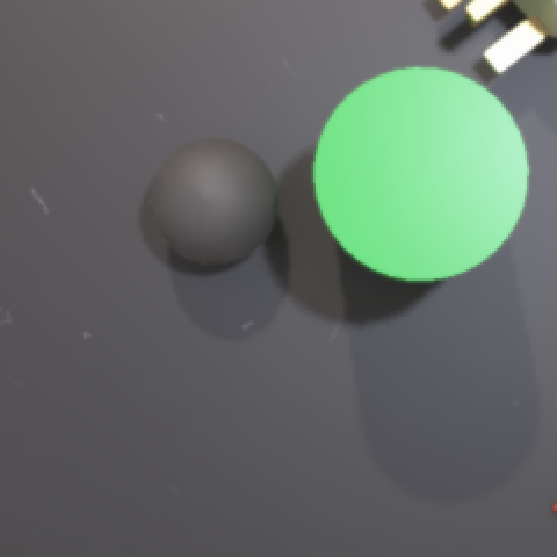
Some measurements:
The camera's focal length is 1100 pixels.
**Question:** Need depth of the surface at (x=504, y=216) from the camera.
a) 169 mm b) 238 mm c) 336 mm d) 120 mm
**Answer:** b)

**Question:** How far from the surface at (x=539, y=340) is the cylinder near (x=421, y=175)?
a) 83 mm b) 143 mm
**Answer:** a)

**Question:** distance camera the cylinder near (x=421, y=175)
a) 429 mm b) 240 mm
**Answer:** b)

**Question:** Can you tell how far the surface at (x=184, y=210) is from the camera?
a) 278 mm b) 586 mm
**Answer:** a)

**Question:** Please determine how far apart the surface at (x=226, y=98) and the surface at (x=504, y=216) are.
a) 64 mm b) 40 mm c) 163 mm d) 102 mm
**Answer:** d)

